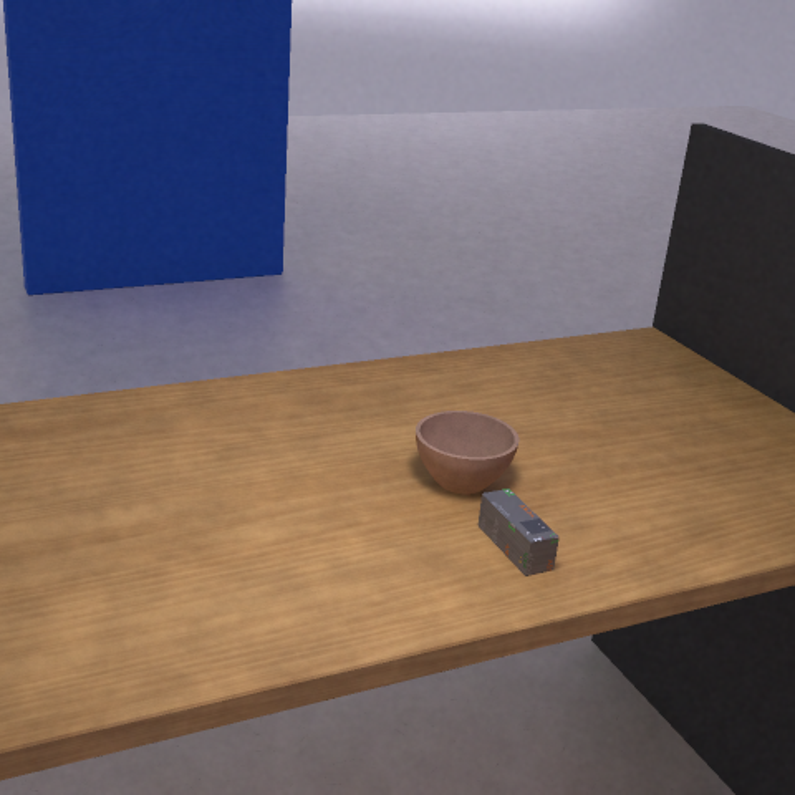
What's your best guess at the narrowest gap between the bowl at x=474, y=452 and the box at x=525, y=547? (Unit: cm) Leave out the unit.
3.2
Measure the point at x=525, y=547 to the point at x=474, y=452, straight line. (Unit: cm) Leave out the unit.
20.3
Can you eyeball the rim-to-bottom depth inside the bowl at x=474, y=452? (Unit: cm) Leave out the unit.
5.7
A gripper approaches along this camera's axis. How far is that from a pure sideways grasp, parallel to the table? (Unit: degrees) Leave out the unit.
26
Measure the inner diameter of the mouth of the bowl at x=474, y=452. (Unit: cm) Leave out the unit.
10.1
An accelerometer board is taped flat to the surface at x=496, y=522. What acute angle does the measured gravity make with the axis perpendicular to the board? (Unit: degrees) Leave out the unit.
89
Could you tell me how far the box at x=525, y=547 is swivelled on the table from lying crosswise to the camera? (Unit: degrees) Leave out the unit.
65
